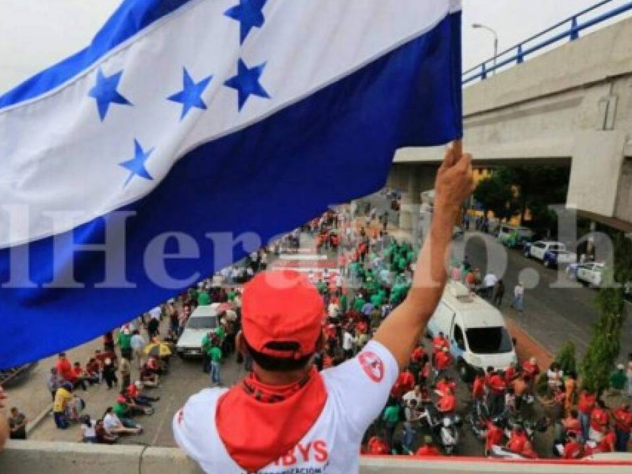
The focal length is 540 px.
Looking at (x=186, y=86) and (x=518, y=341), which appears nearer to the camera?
(x=186, y=86)

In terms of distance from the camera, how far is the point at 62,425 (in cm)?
1205

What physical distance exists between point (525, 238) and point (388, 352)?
36.1 metres

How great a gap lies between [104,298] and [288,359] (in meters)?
1.02

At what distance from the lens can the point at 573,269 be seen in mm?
27283

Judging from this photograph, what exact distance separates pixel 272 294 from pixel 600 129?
7496mm

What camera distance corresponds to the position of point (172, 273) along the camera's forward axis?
2218mm

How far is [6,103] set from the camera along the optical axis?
2.36m

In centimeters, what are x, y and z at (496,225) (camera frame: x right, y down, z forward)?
(1369, -88, 4144)

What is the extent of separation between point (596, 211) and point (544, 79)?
3.38 meters

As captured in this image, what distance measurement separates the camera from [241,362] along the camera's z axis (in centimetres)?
1582

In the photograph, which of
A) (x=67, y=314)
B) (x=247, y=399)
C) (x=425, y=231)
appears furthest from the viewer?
(x=425, y=231)

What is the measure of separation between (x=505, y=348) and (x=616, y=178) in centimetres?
836

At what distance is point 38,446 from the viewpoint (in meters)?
2.80

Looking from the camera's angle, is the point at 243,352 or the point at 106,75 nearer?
the point at 243,352

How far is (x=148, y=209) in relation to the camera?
7.49ft

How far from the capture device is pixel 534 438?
38.5 feet

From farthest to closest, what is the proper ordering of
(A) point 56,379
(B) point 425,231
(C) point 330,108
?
(B) point 425,231 → (A) point 56,379 → (C) point 330,108

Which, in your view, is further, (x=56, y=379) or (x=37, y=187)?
(x=56, y=379)

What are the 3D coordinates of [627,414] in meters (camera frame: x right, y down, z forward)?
(5.97, 3.41, 10.45)

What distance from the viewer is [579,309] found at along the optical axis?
893 inches

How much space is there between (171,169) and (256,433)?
126 centimetres

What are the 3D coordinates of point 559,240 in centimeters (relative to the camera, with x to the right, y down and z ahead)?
(1394, 20, 3141)
